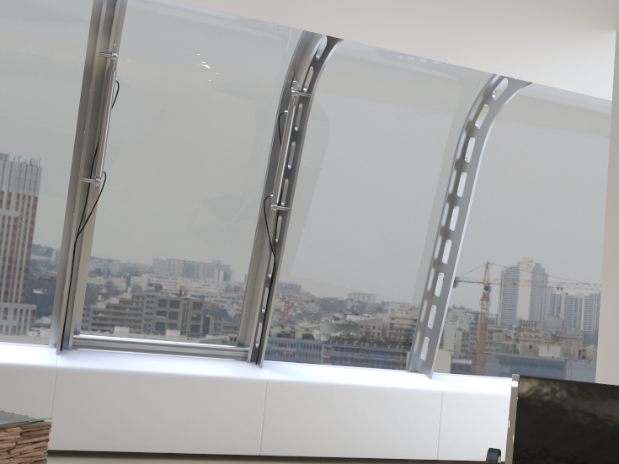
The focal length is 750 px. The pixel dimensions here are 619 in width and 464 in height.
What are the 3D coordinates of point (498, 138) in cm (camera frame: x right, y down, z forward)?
(164, -81, 647)

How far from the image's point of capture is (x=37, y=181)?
5.45m

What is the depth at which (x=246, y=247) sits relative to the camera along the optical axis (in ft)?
19.8

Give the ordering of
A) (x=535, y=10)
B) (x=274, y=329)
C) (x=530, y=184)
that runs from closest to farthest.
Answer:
(x=535, y=10) < (x=274, y=329) < (x=530, y=184)

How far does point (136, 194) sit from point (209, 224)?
602mm

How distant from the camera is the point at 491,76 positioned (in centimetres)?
599

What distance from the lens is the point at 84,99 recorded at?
540 centimetres

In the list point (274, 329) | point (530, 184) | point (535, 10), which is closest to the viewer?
point (535, 10)

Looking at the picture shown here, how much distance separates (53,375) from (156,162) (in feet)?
5.61

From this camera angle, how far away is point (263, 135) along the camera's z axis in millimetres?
5874

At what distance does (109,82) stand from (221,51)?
0.86 metres

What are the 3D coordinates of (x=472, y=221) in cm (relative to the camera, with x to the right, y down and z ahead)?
(144, -10, 659)

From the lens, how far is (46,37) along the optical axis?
5.23 meters

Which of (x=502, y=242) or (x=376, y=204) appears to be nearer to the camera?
(x=376, y=204)

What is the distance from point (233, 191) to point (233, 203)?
0.09m

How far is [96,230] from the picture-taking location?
5651 millimetres

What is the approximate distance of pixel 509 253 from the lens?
267 inches

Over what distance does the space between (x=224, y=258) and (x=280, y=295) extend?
0.58m

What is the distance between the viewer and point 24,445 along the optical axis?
162 inches

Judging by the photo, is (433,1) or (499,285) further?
(499,285)

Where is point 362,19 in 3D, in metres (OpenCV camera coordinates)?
(0.31, -1.25, 4.42)

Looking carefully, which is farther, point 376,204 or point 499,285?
point 499,285

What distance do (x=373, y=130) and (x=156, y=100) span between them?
1.76 meters
